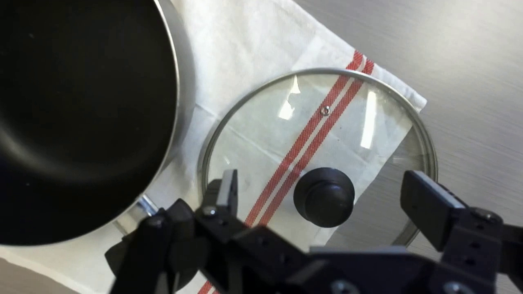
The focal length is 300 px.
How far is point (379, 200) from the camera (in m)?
0.33
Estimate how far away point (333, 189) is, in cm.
27.5
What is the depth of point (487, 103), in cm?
31.0
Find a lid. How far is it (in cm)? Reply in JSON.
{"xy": [322, 138], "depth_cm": 31.6}
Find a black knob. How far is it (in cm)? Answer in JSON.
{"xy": [324, 190], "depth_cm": 27.6}
